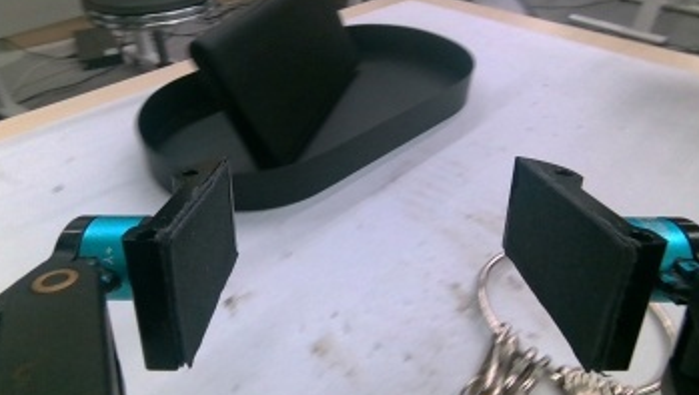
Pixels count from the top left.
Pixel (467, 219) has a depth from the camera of 26.5 centimetres.
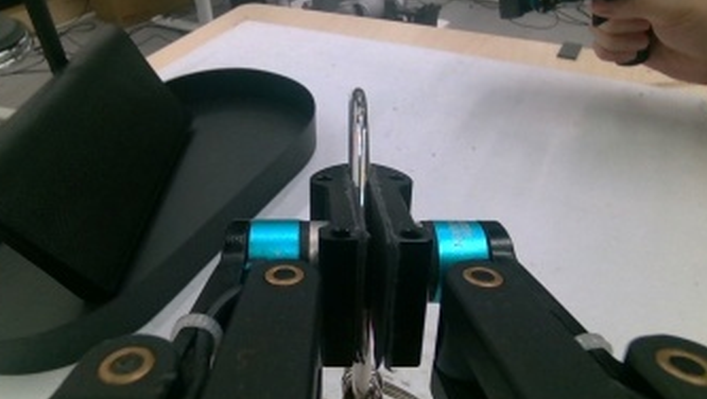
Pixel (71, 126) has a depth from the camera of 25.4 centimetres.
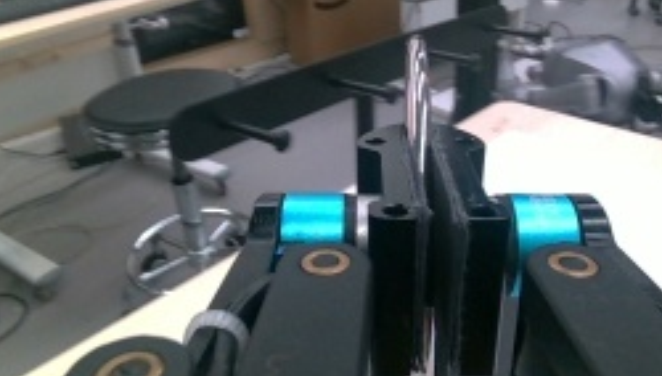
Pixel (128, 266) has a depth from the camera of 150.9 centimetres.
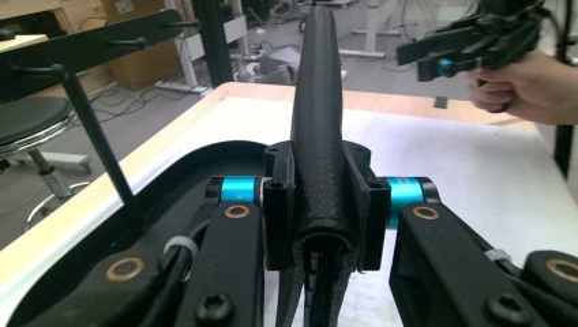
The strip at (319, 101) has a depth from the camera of 13.5 centimetres.
